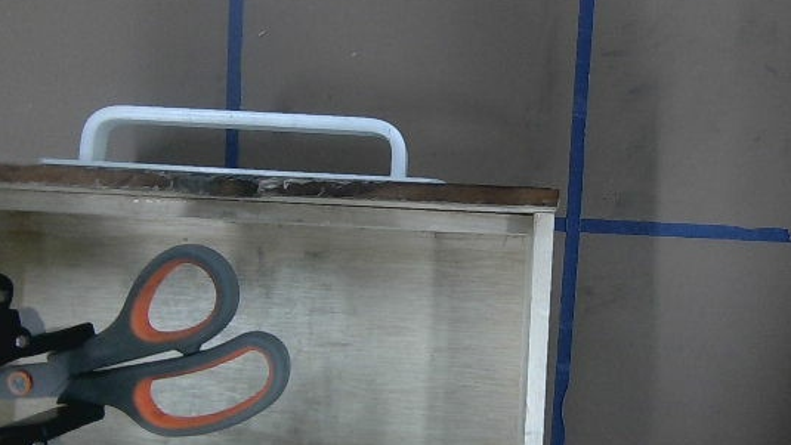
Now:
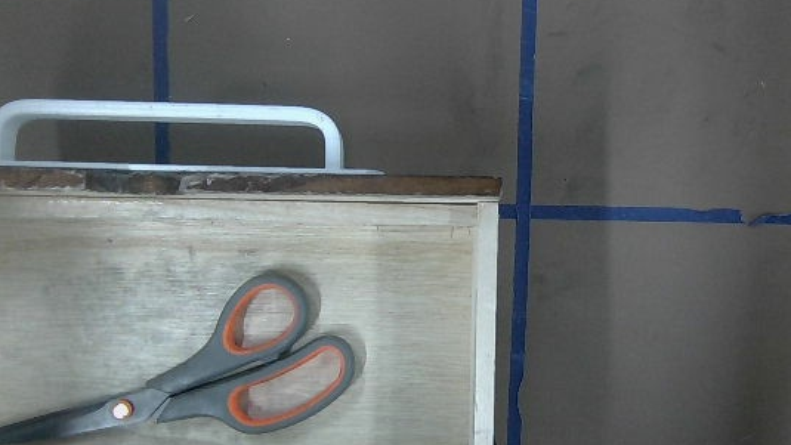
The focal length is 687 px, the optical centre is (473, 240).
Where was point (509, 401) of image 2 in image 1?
[553, 410]
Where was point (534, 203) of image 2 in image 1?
[584, 216]
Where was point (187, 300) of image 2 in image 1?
[254, 298]
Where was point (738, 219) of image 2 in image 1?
[786, 238]
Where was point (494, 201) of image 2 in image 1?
[551, 212]
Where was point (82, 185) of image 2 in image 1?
[168, 186]
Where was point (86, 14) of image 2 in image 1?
[167, 27]
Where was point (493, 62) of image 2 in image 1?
[548, 80]
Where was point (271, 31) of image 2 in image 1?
[338, 47]
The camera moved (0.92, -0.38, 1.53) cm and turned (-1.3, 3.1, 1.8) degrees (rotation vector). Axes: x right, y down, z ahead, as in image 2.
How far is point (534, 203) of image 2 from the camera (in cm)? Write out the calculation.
Same point in image 1: (584, 216)
Lens distortion: small
Corrected for the turn = (584, 216) rotated by (1.3, -3.1, -1.8) degrees = (545, 198)
Shift in x = 545 - 534 = 11 px
Pixels from centre = 545 - 473 = 72 px
Depth = (focal length * move right - pixels from centre * move ahead) / shift = (687 * 0.92 - 72 * 1.53) / 11 = (632.04 - 110.16) / 11 = 521.88 / 11 = 47.4 cm
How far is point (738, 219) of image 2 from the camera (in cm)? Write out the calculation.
Same point in image 1: (786, 238)
Lens distortion: small
Corrected for the turn = (786, 238) rotated by (1.3, -3.1, -1.8) degrees = (742, 214)
Shift in y = 214 - 219 = -5 px, too small to triangulate
Depth by eye ≈ 48.1 cm
